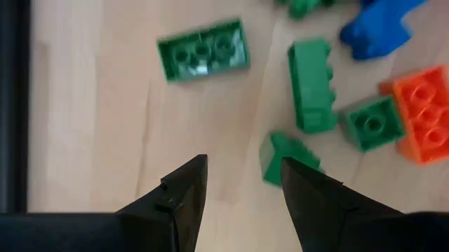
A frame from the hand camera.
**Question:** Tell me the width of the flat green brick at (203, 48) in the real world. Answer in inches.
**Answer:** 1.3 in

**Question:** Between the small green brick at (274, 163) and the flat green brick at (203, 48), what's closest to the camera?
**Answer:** the small green brick

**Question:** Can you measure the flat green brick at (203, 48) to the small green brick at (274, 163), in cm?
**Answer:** 9.7 cm

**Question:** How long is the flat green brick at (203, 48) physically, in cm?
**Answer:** 6.4 cm

